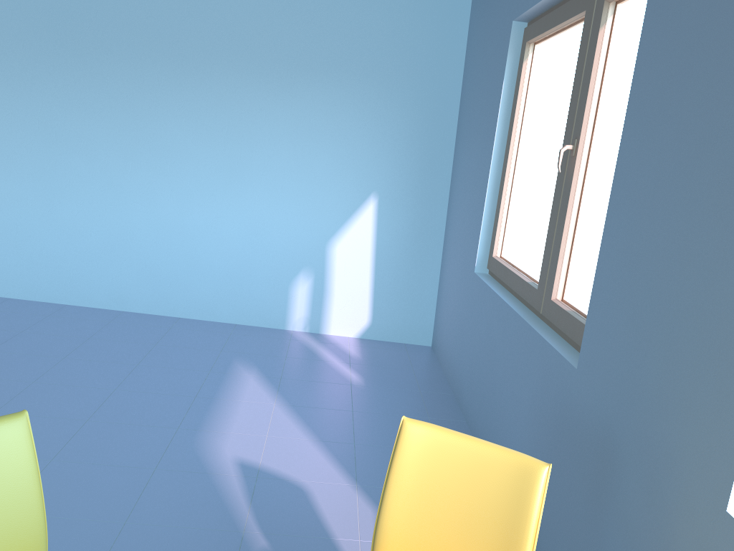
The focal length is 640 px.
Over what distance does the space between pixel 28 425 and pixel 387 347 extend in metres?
3.10

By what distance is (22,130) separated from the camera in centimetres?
414

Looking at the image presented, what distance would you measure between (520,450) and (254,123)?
111 inches

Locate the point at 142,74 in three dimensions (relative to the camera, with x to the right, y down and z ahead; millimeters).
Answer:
(-1469, -1310, 4156)

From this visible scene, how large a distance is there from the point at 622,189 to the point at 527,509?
36.2 inches

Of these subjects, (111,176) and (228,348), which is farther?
(111,176)

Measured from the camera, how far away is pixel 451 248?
4.06 metres

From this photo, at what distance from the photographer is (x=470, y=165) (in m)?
3.74

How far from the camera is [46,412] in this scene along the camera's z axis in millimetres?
2780

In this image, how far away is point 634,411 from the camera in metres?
1.56

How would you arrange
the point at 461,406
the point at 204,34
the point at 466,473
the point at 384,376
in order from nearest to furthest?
the point at 466,473
the point at 461,406
the point at 384,376
the point at 204,34

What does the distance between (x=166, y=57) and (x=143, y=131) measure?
1.65 feet

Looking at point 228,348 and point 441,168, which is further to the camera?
point 441,168

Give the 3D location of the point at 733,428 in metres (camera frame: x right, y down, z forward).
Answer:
(0.68, 0.29, 1.19)

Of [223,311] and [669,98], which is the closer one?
[669,98]

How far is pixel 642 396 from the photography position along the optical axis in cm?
153

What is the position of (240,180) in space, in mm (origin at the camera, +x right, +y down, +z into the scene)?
(-844, -634, 4242)

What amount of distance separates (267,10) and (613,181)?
10.2ft

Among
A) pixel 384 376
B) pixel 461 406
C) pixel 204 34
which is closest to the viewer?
pixel 461 406

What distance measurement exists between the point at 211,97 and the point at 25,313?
72.3 inches

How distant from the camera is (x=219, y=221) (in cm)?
425

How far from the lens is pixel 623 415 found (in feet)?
5.28

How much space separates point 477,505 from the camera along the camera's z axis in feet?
4.47
